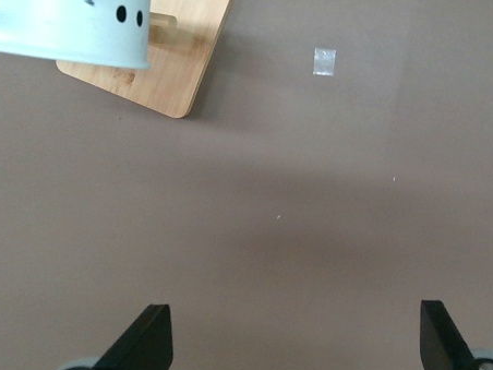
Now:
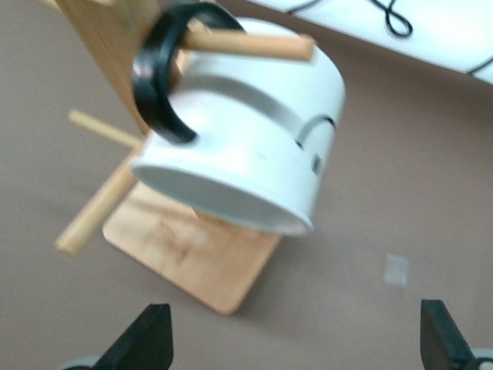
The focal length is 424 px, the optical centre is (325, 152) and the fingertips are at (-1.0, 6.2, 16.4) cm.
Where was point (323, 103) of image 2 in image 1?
out of view
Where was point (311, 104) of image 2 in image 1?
out of view
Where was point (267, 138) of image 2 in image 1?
[53, 5]
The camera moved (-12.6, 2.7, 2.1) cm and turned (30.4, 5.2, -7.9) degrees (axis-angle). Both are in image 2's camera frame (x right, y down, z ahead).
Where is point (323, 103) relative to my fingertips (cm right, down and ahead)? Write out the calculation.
Same point in image 1: out of view, so can't triangulate
Depth ≈ 21.5 cm
Right of the camera = (x - centre x) · depth / focal length = (323 - 325) · 21.5 / 424 = -0.1 cm
Down from the camera = (y - centre y) · depth / focal length = (103 - 152) · 21.5 / 424 = -2.5 cm
Offset = (right, down, depth) - fingertips = (-0.1, -2.5, 21.5) - (-1.0, 6.2, 16.4) = (0.9, -8.7, 5.1) cm
Between the fingers? no
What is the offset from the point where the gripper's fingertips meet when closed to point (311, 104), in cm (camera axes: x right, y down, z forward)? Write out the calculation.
Same point in image 1: out of view, so can't triangulate
Depth ≈ 20.8 cm
Right of the camera = (x - centre x) · depth / focal length = (311 - 325) · 20.8 / 424 = -0.7 cm
Down from the camera = (y - centre y) · depth / focal length = (104 - 152) · 20.8 / 424 = -2.4 cm
Offset = (right, down, depth) - fingertips = (-0.7, -2.4, 20.8) - (-1.0, 6.2, 16.4) = (0.3, -8.6, 4.4) cm
Between the fingers? no
